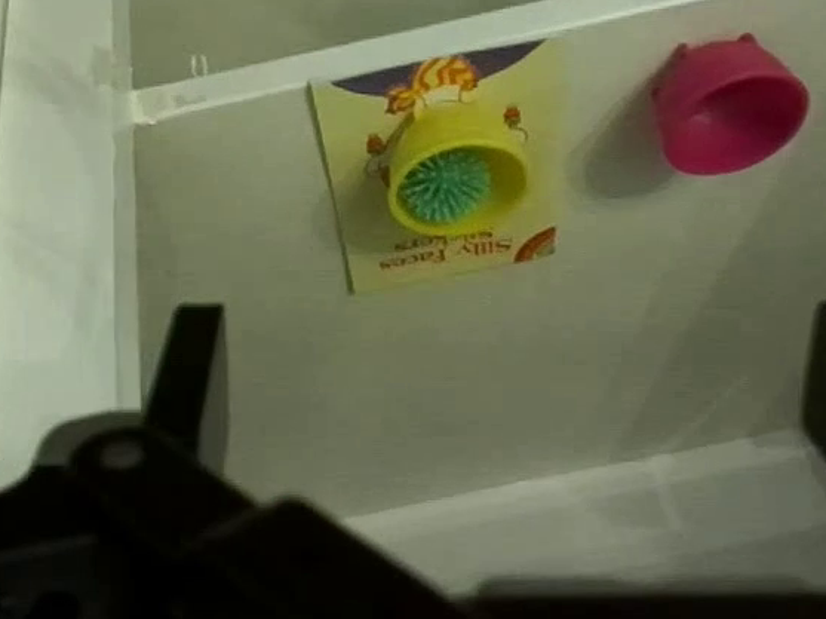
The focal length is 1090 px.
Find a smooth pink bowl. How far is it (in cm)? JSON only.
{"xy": [731, 95], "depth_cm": 44.7}
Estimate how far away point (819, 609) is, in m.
0.094
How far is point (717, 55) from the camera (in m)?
0.436
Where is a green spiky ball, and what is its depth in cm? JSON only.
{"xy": [448, 181], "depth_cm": 44.1}
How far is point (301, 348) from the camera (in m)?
0.577
